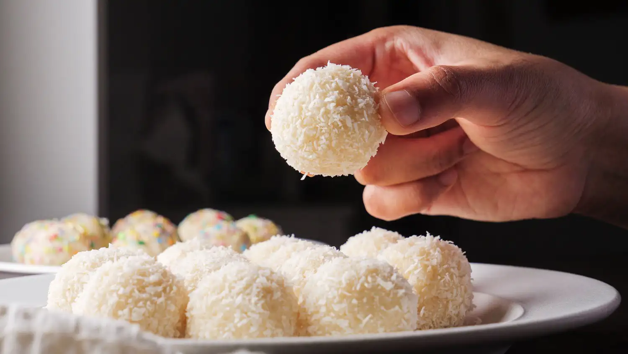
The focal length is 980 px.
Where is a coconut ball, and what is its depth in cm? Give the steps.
Pixel: (357, 298)
Opposite edges: (302, 298), (416, 298)
Span in pixels = 416 - 302 = 114 px
Real span: about 3.8 cm
Distance from the camera = focal length * real span / span in pixels = 980 * 3.8 / 114 = 32.7 cm
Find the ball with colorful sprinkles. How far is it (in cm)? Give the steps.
Pixel: (48, 243)
Opposite edges: (11, 247), (88, 238)
Span in pixels = sqrt((88 - 11)^2 + (247 - 238)^2) = 78 px
Real span: about 4.5 cm
Distance from the camera = focal length * real span / span in pixels = 980 * 4.5 / 78 = 56.5 cm
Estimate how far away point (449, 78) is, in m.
0.39
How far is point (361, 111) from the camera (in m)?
0.35
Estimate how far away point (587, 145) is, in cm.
50.7
